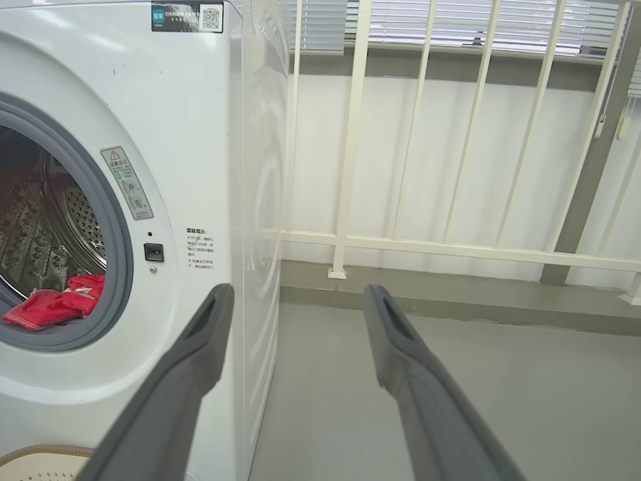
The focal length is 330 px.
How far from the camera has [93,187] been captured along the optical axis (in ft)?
1.119

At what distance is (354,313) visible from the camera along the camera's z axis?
3.948 ft

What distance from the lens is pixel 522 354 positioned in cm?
105.6

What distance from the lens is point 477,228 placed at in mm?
1345

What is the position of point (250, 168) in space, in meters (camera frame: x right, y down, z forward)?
(-0.086, -0.087, 0.397)

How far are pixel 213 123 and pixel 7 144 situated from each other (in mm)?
577

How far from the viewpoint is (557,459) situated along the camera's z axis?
68.1 centimetres

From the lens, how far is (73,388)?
1.389ft

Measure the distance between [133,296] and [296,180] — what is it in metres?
0.976

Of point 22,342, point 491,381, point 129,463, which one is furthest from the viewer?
point 491,381

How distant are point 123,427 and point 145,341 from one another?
405 mm

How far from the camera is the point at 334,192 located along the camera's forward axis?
1308mm

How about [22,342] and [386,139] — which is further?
[386,139]

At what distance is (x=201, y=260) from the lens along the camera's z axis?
0.347m

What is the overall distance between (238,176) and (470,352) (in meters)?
0.981

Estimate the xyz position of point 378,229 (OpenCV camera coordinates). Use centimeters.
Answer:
(23.0, -4.5, 136.1)

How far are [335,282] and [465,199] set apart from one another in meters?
0.589

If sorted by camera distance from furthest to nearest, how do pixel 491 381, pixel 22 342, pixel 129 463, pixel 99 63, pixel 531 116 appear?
pixel 531 116 → pixel 491 381 → pixel 22 342 → pixel 99 63 → pixel 129 463

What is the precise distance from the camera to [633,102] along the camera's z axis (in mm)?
1163

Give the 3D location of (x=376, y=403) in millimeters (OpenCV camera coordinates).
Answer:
(137, 399, 792)

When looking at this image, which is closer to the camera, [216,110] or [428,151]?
[216,110]

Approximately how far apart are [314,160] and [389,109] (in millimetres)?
322

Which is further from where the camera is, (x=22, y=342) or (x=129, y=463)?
(x=22, y=342)
